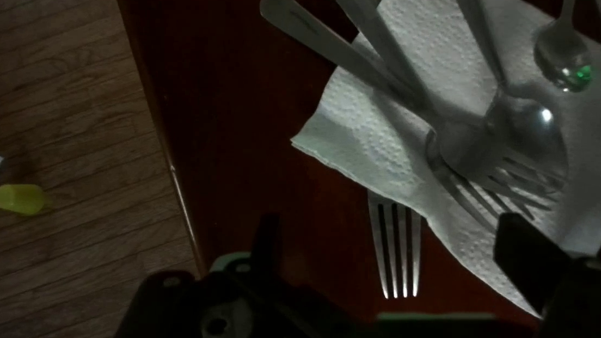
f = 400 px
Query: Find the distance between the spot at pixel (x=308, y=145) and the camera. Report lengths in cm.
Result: 21.3 centimeters
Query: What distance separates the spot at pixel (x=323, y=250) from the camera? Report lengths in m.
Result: 0.213 meters
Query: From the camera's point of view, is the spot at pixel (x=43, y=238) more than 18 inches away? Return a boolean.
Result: True
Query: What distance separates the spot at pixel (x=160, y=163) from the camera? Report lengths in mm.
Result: 1055 millimeters
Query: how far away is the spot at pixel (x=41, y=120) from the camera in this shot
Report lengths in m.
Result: 1.104 meters
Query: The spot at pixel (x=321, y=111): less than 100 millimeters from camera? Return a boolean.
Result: False
